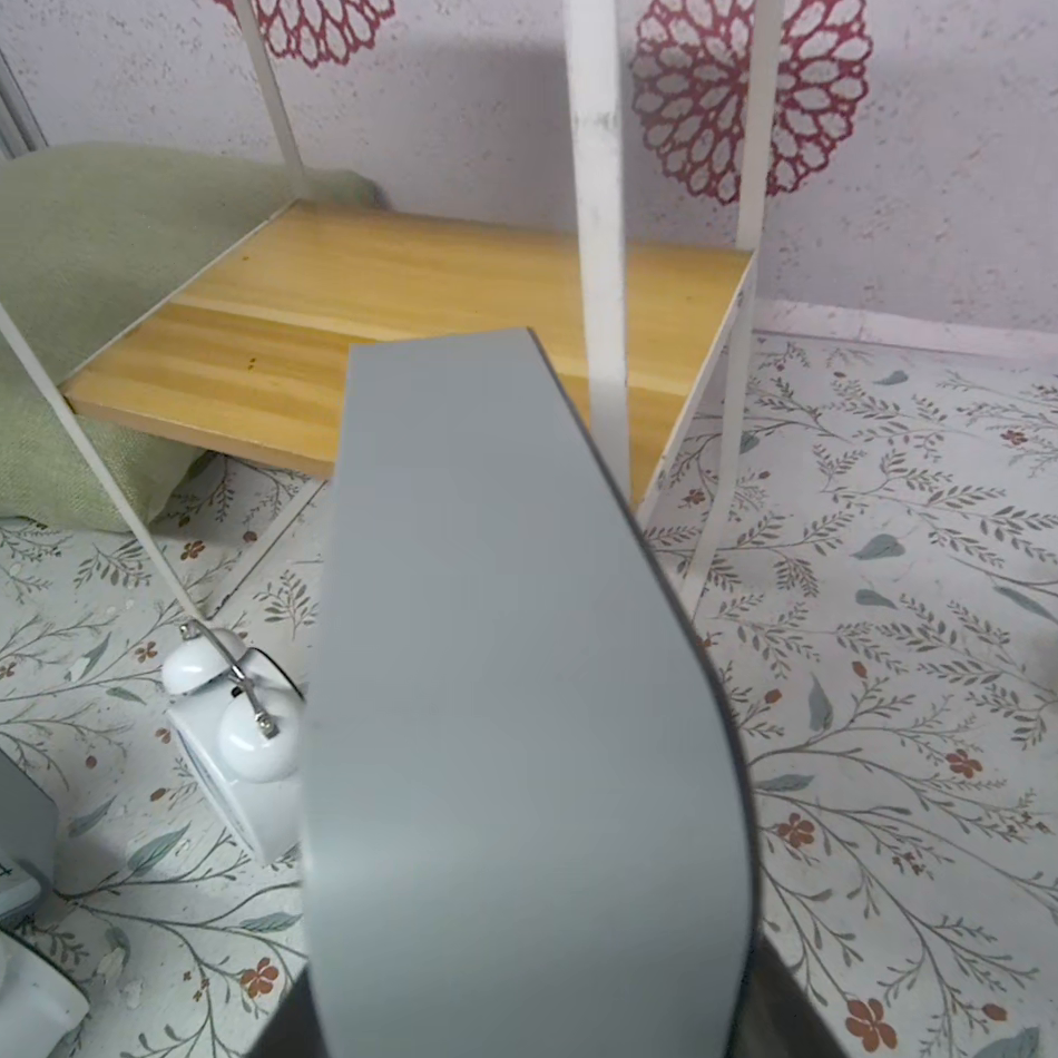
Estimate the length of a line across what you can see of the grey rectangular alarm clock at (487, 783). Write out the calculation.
Actual size ≈ 4.1 cm
Edge pixels: (302, 786), (743, 780)
Apparent size = √((743 − 302)² + (786 − 780)²) = 441 px
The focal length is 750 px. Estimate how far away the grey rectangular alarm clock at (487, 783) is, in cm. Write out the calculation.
Depth = focal length × actual size ÷ apparent size = 750 × 4.1 ÷ 441 = 7.0 cm
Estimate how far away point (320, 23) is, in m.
0.62
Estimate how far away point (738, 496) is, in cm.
49.9
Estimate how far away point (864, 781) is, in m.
0.36
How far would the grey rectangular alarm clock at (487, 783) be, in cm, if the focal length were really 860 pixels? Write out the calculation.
Depth = focal length × actual size ÷ apparent size = 860 × 4.1 ÷ 441 = 8.0 cm
